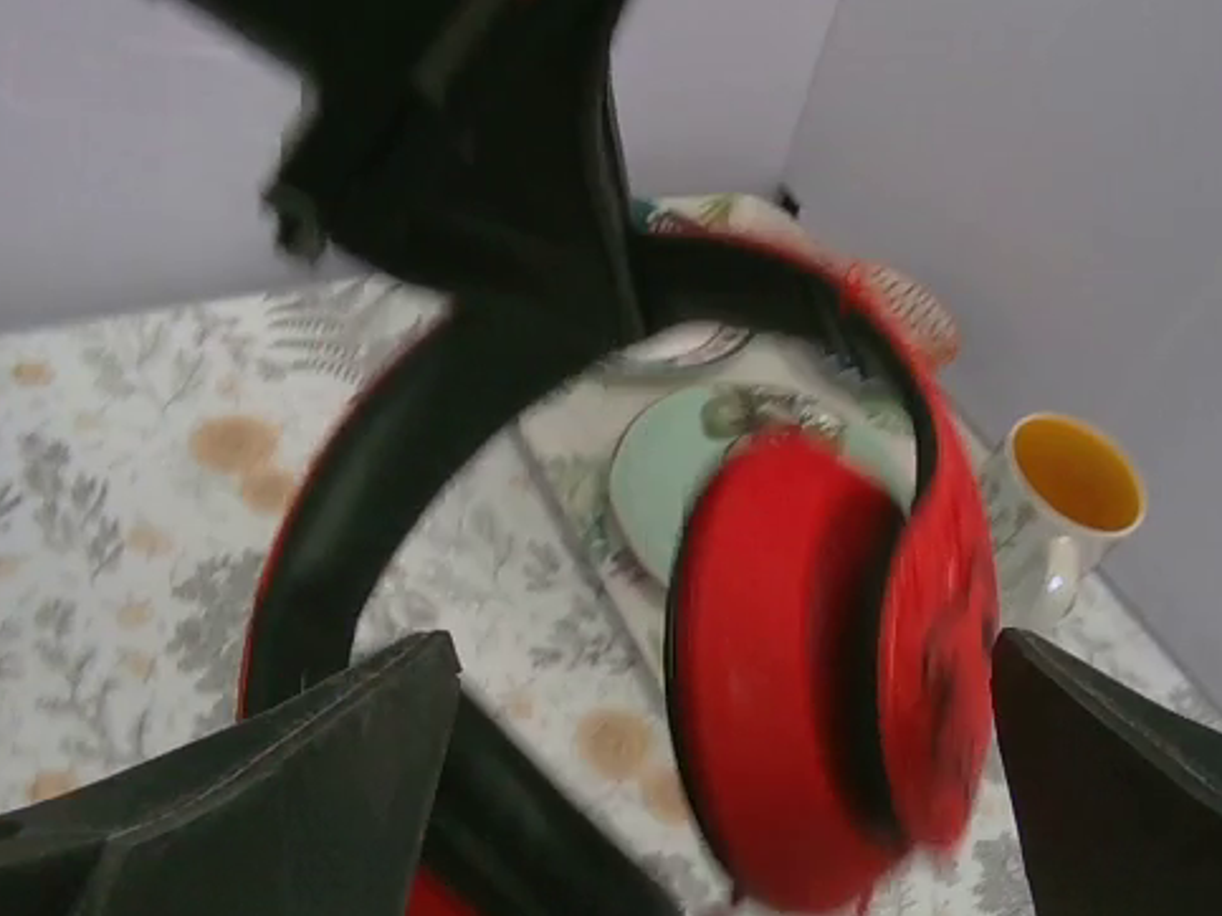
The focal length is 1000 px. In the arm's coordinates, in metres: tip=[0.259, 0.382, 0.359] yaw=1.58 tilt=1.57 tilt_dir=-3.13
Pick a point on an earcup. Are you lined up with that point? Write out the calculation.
Earcup: at (788, 535)
Going straight down, the gripper lands at: (720, 655)
Gap right in the picture ~ 0.005 m
Gap up in the picture ~ 0.010 m
Picture right, in the arm's axes = (cos(yaw), sin(yaw)) = (cos(1.58), sin(1.58)) = (-0.009, 1.000)
Picture up, in the arm's axes = (-sin(yaw), cos(yaw)) = (-1.000, -0.009)
Move = gap right * picture right + gap up * picture up = 0.005 * (-0.009, 1.000) + 0.010 * (-1.000, -0.009) = (-0.010, 0.005) m
New position = tip + move = (0.259, 0.382) + (-0.010, 0.005) = (0.249, 0.387) m
Distance to move = sqrt((-0.010)**2 + 0.005**2) = 0.011 m
Lined up (within 0.02 m)? 0.011 < 0.02, so yes
